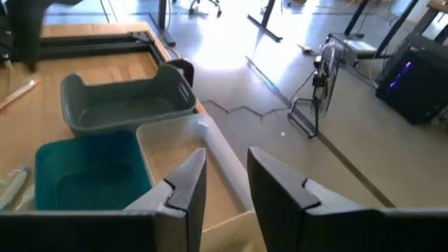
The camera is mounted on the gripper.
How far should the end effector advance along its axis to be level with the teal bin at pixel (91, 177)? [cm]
About 21.9 centimetres along the axis.
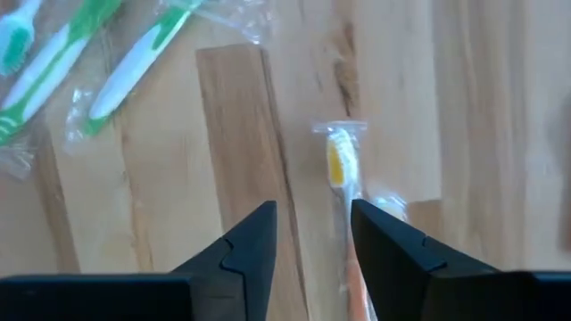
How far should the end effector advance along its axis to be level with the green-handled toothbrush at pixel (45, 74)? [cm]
About 6.0 centimetres along the axis.
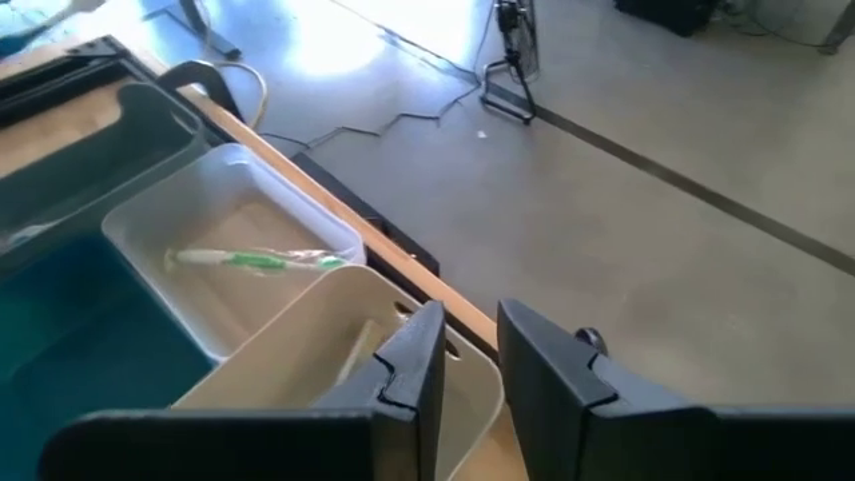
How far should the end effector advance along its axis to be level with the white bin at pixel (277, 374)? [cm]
About 14.3 centimetres along the axis.
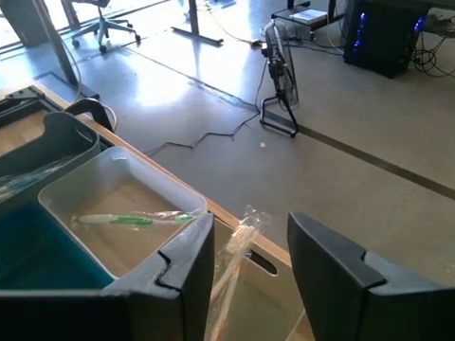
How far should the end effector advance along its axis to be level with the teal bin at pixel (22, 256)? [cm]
About 22.2 centimetres along the axis.
